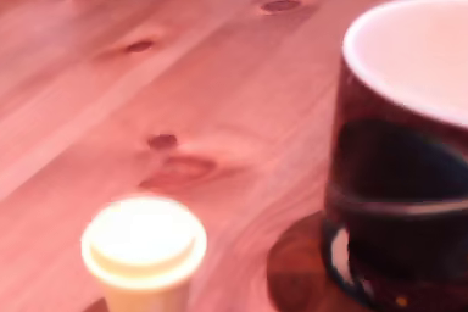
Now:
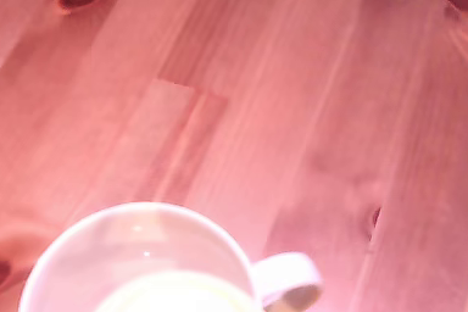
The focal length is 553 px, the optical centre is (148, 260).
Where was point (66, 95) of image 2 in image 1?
[272, 58]
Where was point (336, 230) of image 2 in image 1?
out of view
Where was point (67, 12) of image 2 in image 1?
[269, 13]
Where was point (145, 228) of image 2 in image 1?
[462, 29]
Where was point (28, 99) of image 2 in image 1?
[233, 57]
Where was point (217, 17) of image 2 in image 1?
hidden
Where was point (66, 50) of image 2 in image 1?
[269, 33]
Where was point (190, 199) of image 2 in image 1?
hidden
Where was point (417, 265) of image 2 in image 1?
out of view
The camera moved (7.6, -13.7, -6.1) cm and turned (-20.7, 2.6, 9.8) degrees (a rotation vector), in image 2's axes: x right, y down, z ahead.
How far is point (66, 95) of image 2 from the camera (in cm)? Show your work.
Match in image 1: (272, 58)
Lens distortion: small
Without the rotation = (272, 58) rotated by (20.7, -2.6, -9.8) degrees = (208, -235)
Disparity in y = -235 − 95 = -330 px
Pixels from centre = -235 − 260 = -495 px
Depth = (focal length × move down − pixels from centre × move ahead) / disparity = (553 × (-13.7) − (-495) × (-6.1)) / (-330) = (-7576.1 − 3019.5) / (-330) = -10595.6 / (-330) = 32.1 cm
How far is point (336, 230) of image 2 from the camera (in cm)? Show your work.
Match in image 1: out of view, so can't triangulate
Estimated depth ≈ 27.1 cm
